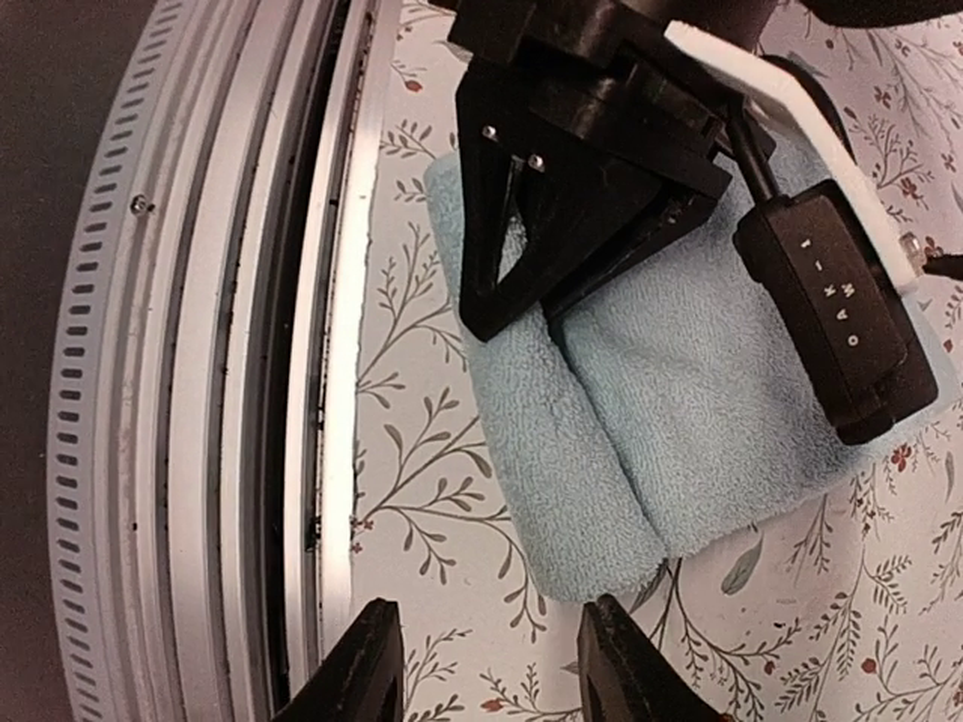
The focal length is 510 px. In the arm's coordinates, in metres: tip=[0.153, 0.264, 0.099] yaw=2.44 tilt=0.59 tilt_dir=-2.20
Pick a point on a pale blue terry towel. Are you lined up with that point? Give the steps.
Pale blue terry towel: at (659, 427)
Where the gripper would land: (501, 535)
Gap right in the picture ≈ 0.054 m
Gap up in the picture ≈ 0.038 m
Picture right, in the arm's axes = (cos(yaw), sin(yaw)) = (cos(2.44), sin(2.44)) = (-0.764, 0.645)
Picture up, in the arm's axes = (-sin(yaw), cos(yaw)) = (-0.645, -0.764)
Move = gap right * picture right + gap up * picture up = 0.054 * (-0.764, 0.645) + 0.038 * (-0.645, -0.764) = (-0.066, 0.006) m
Goal = tip + move = (0.153, 0.264) + (-0.066, 0.006) = (0.087, 0.270) m
Distance to move = sqrt((-0.066)^2 + 0.006^2) = 0.066 m
Lined up (within 0.02 m)? 0.066 >= 0.02, so no
